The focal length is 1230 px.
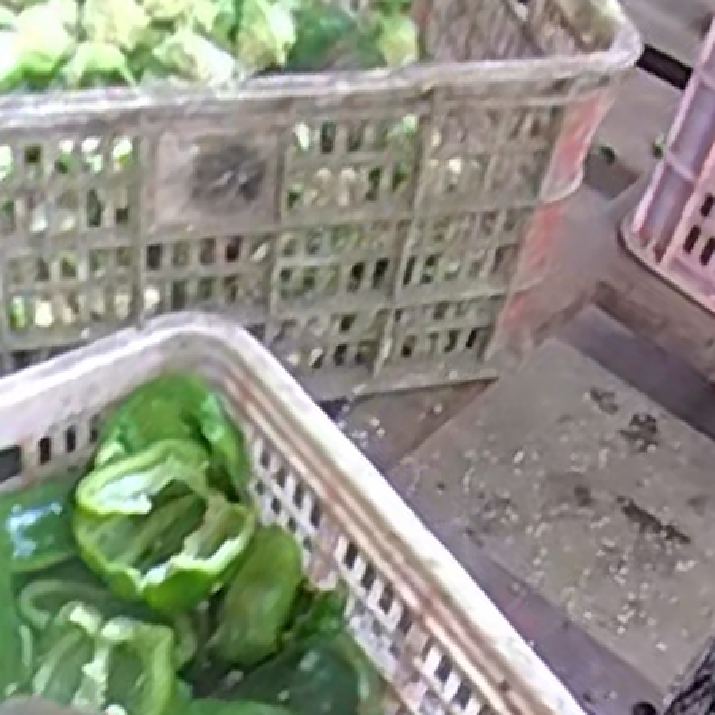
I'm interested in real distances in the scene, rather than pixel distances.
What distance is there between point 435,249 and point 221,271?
0.473 feet

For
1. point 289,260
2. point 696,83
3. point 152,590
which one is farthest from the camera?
point 696,83

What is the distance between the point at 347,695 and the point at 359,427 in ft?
0.916

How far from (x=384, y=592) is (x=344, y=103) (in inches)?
10.68

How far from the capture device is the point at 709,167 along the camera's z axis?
3.083ft

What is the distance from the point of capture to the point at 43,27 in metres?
0.829

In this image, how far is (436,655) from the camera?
633mm

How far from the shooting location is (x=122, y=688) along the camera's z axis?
0.636 meters

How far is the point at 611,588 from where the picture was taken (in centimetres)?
94.9

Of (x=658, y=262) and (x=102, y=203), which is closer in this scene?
(x=102, y=203)

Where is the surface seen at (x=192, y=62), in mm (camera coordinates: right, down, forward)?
(-112, -198, 831)

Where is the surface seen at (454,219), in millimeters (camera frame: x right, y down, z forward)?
(61, -88, 795)

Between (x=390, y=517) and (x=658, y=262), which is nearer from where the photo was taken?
(x=390, y=517)

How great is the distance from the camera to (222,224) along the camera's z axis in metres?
0.742

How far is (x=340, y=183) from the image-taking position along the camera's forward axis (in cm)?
75.0

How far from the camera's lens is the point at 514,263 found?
32.77 inches

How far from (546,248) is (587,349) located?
30.5cm

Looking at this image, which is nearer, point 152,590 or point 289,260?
point 152,590

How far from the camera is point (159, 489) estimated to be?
66.2 cm

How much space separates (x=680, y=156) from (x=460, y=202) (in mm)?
249

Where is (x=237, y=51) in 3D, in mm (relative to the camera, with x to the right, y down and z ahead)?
(-85, -215, 871)

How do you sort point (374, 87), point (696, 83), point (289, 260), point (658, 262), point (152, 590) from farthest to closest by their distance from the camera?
point (658, 262) → point (696, 83) → point (289, 260) → point (374, 87) → point (152, 590)

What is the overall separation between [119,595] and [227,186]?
0.801 ft
